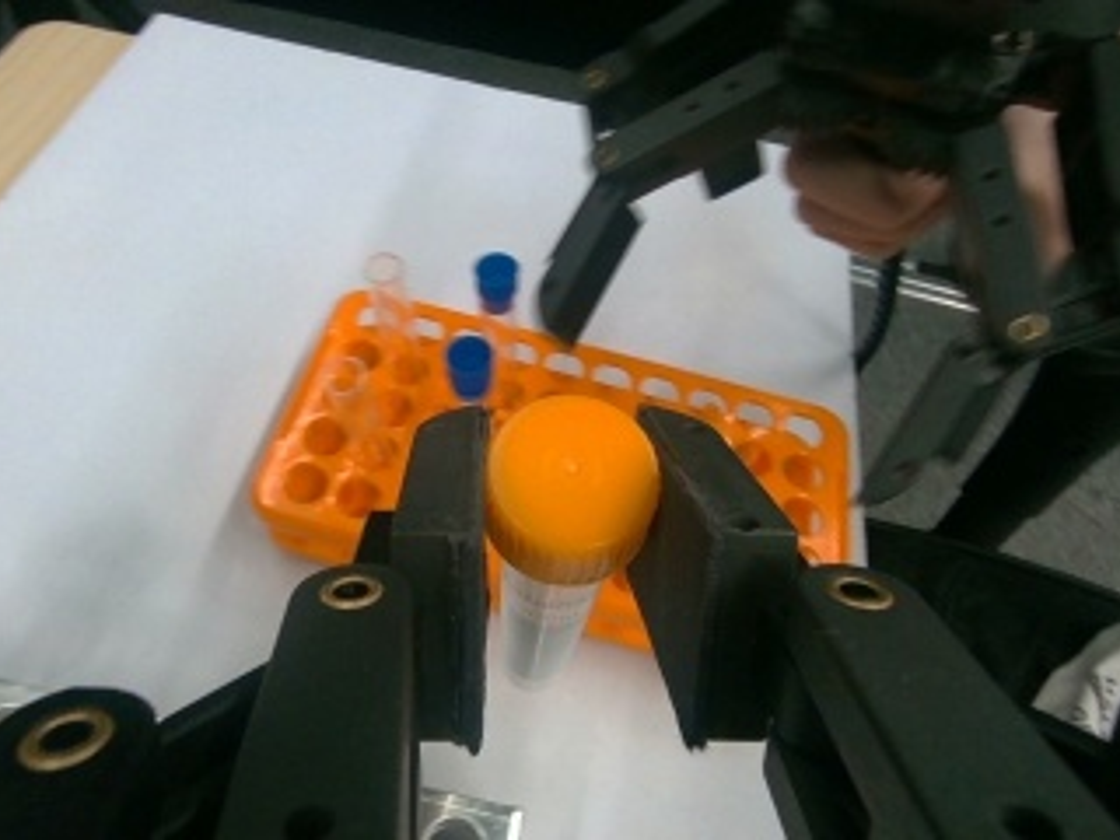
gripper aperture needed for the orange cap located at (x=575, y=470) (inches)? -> 0.8 inches.
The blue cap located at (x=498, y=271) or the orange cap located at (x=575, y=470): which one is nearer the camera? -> The orange cap.
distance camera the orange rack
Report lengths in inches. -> 12.4 inches.
